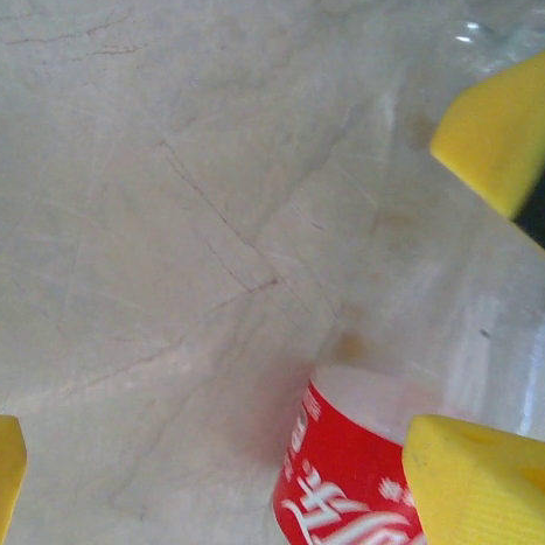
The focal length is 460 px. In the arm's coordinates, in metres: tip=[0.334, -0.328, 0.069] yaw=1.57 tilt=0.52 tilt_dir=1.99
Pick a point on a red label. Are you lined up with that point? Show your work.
Red label: pixel (342, 493)
Going straight down, the gripper lands at: (136, 351)
Error right in the picture ≈ 0.049 m
Error up in the picture ≈ -0.041 m
Picture right, in the arm's axes = (cos(yaw), sin(yaw)) = (cos(1.57), sin(1.57)) = (0.001, 1.000)
Picture up, in the arm's axes = (-sin(yaw), cos(yaw)) = (-1.000, 0.001)
Move = error right × picture right + error up × picture up = 0.049 × (0.001, 1.000) + (-0.041) × (-1.000, 0.001) = (0.041, 0.049) m
New position = tip + move = (0.334, -0.328) + (0.041, 0.049) = (0.375, -0.279) m
Length of the move = √(0.041² + 0.049²) = 0.064 m
Lined up (within 0.02 m)? 0.064 ≥ 0.02, so no
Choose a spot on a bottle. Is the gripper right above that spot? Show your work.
Bottle: pixel (439, 332)
Going straight down, the gripper lands at: (136, 351)
Error right in the picture ≈ 0.133 m
Error up in the picture ≈ -0.018 m (as if seen from straight overhead; perspective puts the point's pixel above the landing spot)
Picture right, in the arm's axes = (cos(yaw), sin(yaw)) = (cos(1.57), sin(1.57)) = (0.001, 1.000)
Picture up, in the arm's axes = (-sin(yaw), cos(yaw)) = (-1.000, 0.001)
Move = error right × picture right + error up × picture up = 0.133 × (0.001, 1.000) + (-0.018) × (-1.000, 0.001) = (0.018, 0.133) m
New position = tip + move = (0.334, -0.328) + (0.018, 0.133) = (0.352, -0.195) m
Length of the move = √(0.018² + 0.133²) = 0.134 m
Lined up (within 0.02 m)? 0.134 ≥ 0.02, so no
